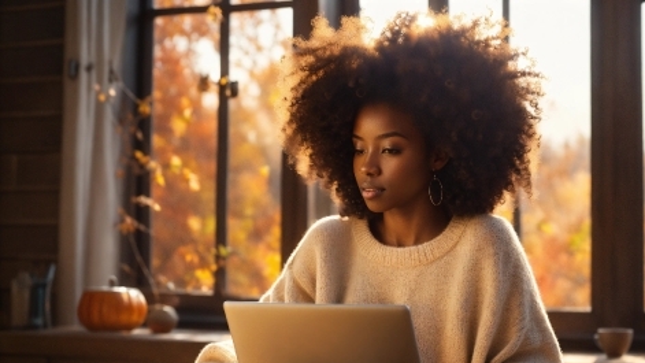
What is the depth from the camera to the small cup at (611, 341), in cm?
303.2
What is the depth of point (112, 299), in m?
3.599
